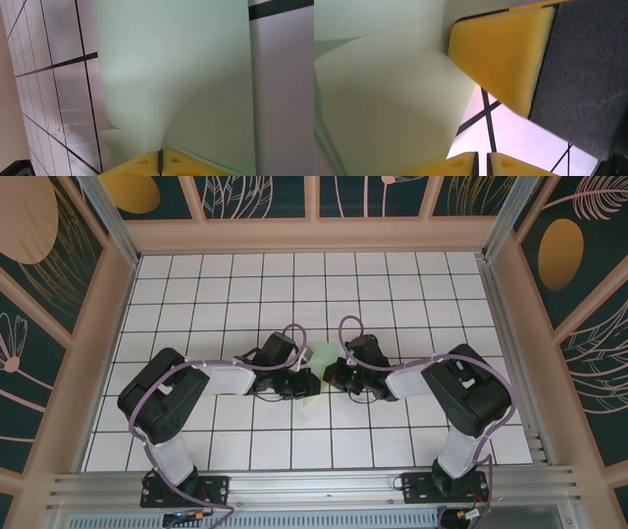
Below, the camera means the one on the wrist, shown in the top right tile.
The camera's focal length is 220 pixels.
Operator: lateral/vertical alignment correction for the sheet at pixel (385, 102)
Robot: left: 3.4cm, then up: 3.1cm
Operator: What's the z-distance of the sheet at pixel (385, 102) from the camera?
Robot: 7.7cm
